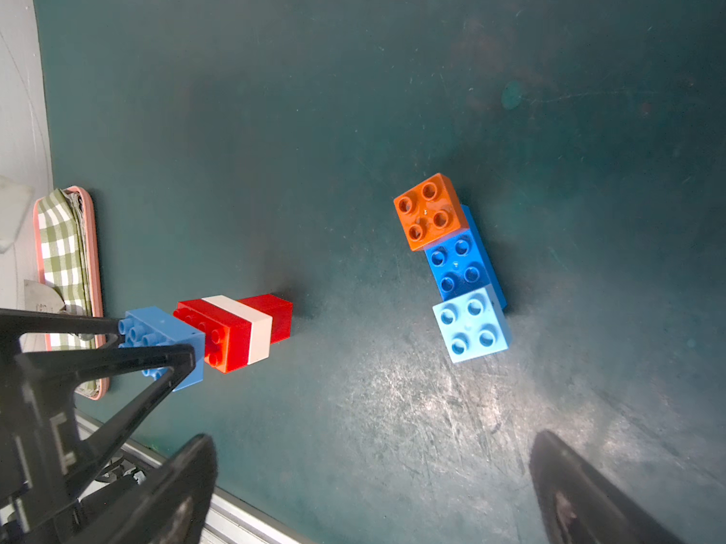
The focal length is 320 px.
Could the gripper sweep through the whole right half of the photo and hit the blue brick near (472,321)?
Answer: Yes
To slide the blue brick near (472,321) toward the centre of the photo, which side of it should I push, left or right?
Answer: Right
